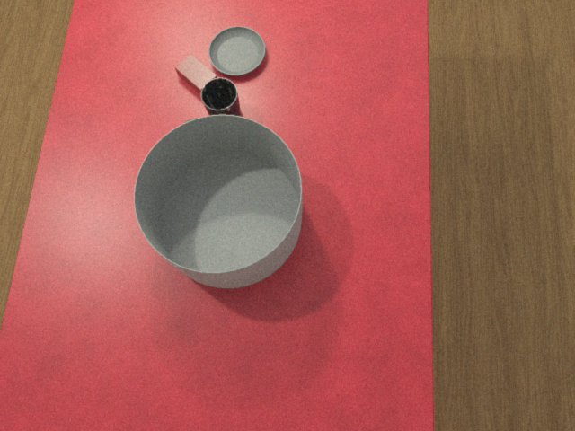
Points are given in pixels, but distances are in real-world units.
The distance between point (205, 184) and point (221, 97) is 16.2 centimeters.
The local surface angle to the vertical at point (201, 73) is 90 degrees.
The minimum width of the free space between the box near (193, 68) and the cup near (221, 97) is 2.2 centimeters.
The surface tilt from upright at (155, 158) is 0 degrees.
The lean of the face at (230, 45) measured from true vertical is 90 degrees.
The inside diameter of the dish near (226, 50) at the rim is 9.8 centimeters.
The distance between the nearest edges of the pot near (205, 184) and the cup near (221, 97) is 4.4 centimeters.
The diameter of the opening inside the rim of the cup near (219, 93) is 5.8 centimeters.
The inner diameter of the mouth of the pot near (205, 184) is 23.6 centimeters.
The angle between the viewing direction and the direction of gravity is 18 degrees.
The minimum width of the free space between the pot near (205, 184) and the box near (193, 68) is 11.3 centimeters.
